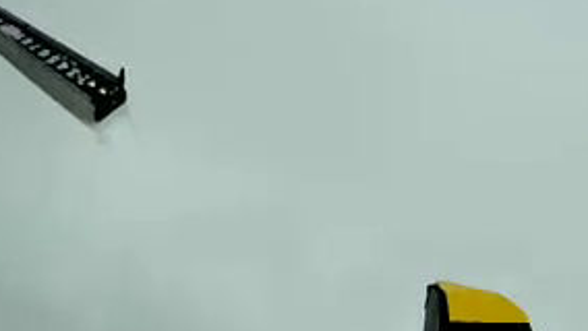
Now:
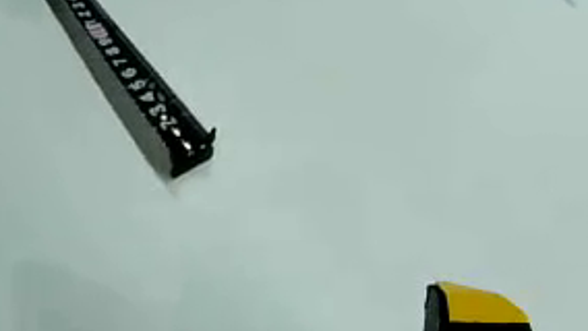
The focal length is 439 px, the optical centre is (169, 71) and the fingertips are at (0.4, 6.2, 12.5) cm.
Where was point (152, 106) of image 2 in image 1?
[68, 71]
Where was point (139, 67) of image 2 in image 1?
[52, 47]
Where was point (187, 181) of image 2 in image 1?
[110, 124]
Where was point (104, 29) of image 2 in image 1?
[17, 28]
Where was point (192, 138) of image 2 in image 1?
[105, 85]
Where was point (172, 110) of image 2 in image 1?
[85, 70]
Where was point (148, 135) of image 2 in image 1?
[70, 96]
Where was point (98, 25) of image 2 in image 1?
[11, 27]
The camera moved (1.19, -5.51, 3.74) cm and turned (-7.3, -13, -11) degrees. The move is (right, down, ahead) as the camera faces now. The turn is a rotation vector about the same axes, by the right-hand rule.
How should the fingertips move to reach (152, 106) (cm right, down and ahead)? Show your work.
Match in image 1: (68, 71)
Lens distortion: small
Corrected for the turn = (68, 71) rotated by (7.3, 13, 11) degrees = (176, 6)
Disparity in y = 6 - 106 = -100 px
Pixels from centre = 6 - 71 = -65 px
Depth = (focal length × move down - pixels from centre × move ahead) / disparity = (439 × (-5.51) - (-65) × 3.74) / (-100) = (-2418.89 - (-243.1)) / (-100) = -2175.79 / (-100) = 21.8 cm
Right of the camera = (x - centre x) × depth / focal length = (152 - 169) × 21.8 / 439 = -0.8 cm
Down from the camera = (y - centre y) × depth / focal length = (106 - 71) × 21.8 / 439 = 1.7 cm
From the fingertips = (right, down, depth) - fingertips = (-0.8, 1.7, 21.8) - (0.4, 6.2, 12.5) = (-1.2, -4.5, 9.3) cm
If I closed now, would that point be between the fingertips? no
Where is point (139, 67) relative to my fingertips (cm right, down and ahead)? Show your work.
Match in image 1: (52, 47)
Lens distortion: small
Corrected for the turn = (52, 47) rotated by (7.3, 13, 11) degrees = (165, -20)
Disparity in y = -20 - 67 = -87 px
Pixels from centre = -20 - 71 = -91 px
Depth = (focal length × move down - pixels from centre × move ahead) / disparity = (439 × (-5.51) - (-91) × 3.74) / (-87) = (-2418.89 - (-340.34)) / (-87) = -2078.55 / (-87) = 23.9 cm
Right of the camera = (x - centre x) × depth / focal length = (139 - 169) × 23.9 / 439 = -1.6 cm
Down from the camera = (y - centre y) × depth / focal length = (67 - 71) × 23.9 / 439 = -0.2 cm
From the fingertips = (right, down, depth) - fingertips = (-1.6, -0.2, 23.9) - (0.4, 6.2, 12.5) = (-2.0, -6.4, 11.4) cm
If I closed now, would that point be between the fingertips? no
